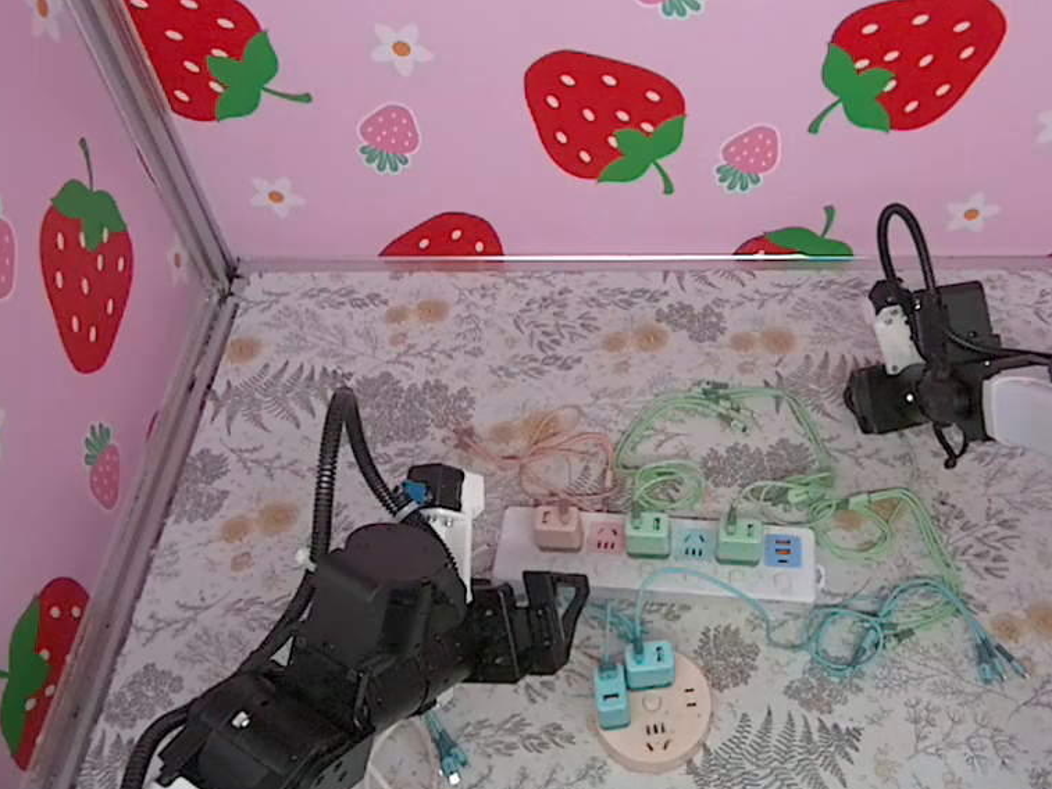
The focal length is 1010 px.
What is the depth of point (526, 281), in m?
1.232
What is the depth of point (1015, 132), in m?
1.141
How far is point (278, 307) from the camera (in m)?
1.201
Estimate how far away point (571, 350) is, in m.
1.161
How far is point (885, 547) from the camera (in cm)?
98.9
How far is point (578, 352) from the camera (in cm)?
116.1
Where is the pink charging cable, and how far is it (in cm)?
(566, 466), 106.1 cm
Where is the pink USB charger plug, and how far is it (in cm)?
(556, 525), 92.3 cm
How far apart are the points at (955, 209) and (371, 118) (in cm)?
69.0
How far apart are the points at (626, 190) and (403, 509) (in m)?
0.640
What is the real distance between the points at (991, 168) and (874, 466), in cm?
39.1
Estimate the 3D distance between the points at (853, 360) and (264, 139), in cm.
70.7
